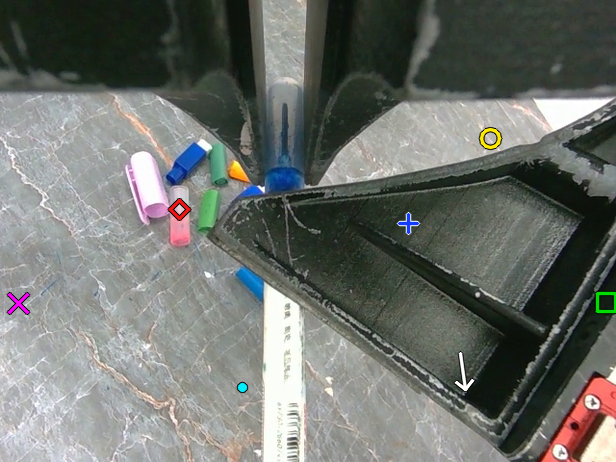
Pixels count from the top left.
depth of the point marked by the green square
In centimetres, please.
8.0
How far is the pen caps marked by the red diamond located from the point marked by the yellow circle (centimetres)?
39.1
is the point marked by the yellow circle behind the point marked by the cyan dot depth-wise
Yep.
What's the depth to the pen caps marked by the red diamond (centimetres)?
26.8
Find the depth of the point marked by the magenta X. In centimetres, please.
21.0
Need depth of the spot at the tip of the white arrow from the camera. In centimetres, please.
9.6
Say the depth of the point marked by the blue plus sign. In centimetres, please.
10.9
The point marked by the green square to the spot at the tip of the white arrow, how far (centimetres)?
3.4
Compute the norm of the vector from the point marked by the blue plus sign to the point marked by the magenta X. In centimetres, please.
21.1
